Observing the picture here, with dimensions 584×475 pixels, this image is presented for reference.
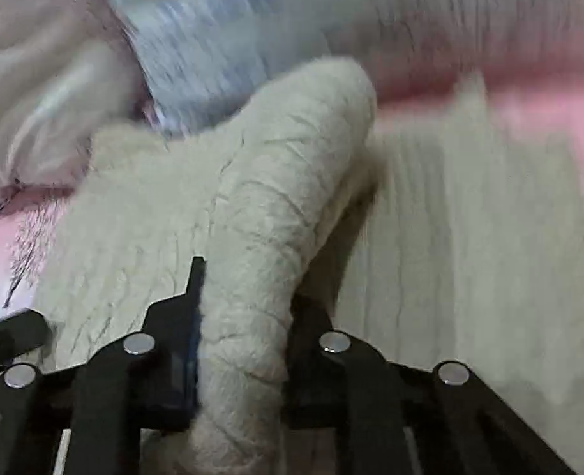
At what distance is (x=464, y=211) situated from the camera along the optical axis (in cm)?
15.4

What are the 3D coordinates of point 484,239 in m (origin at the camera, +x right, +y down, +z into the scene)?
(0.078, 0.003, 0.145)

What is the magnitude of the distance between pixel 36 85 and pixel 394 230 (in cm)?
26.9

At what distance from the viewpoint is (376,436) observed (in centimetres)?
6.1

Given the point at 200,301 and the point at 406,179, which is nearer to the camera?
the point at 200,301

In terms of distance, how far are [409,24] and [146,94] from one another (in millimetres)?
209

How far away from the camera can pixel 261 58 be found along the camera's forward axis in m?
0.197

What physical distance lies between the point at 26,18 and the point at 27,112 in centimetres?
7.9

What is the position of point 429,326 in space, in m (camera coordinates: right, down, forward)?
(0.051, 0.034, 0.138)

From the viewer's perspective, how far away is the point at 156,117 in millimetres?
268

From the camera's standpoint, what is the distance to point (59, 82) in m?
0.239

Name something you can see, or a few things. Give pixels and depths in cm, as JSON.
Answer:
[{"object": "sweater", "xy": [272, 216], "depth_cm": 10.4}]

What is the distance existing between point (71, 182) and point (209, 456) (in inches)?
11.41

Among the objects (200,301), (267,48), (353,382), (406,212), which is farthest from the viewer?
(267,48)

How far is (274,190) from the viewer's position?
0.106 metres

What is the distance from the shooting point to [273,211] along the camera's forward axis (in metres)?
0.104

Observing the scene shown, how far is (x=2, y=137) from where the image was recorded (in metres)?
0.255

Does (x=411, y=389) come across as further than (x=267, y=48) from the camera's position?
No
